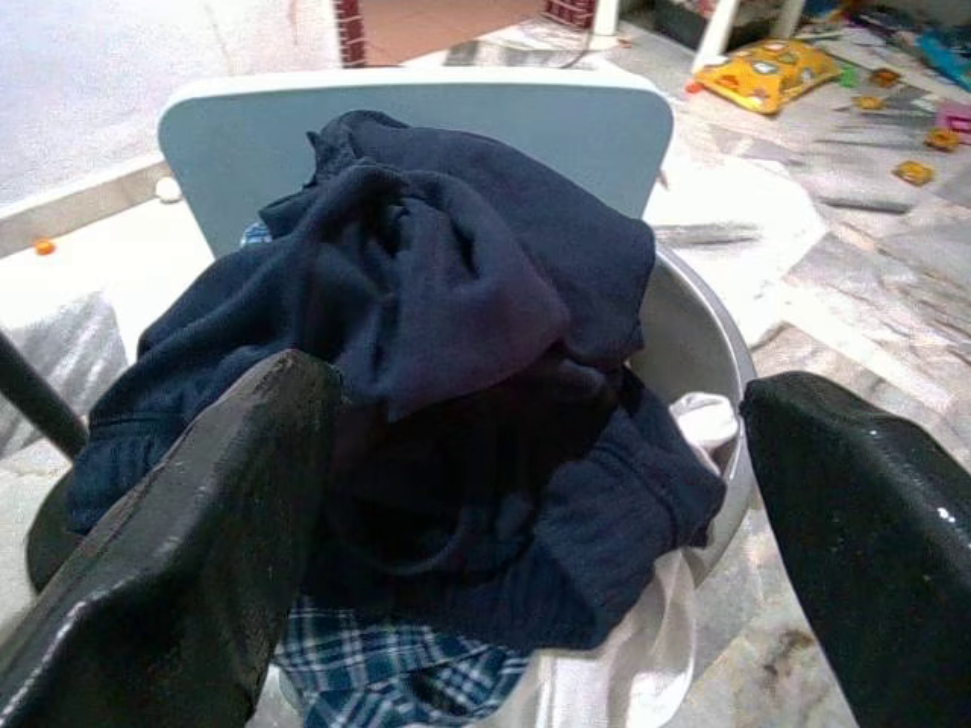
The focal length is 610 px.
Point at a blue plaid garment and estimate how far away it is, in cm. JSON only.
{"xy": [386, 674], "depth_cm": 23.0}
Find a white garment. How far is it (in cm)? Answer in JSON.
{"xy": [628, 683], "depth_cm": 24.0}
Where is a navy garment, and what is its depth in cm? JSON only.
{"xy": [510, 489], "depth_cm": 21.8}
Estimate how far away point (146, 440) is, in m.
0.245
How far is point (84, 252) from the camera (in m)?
1.218
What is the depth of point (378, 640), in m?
0.235
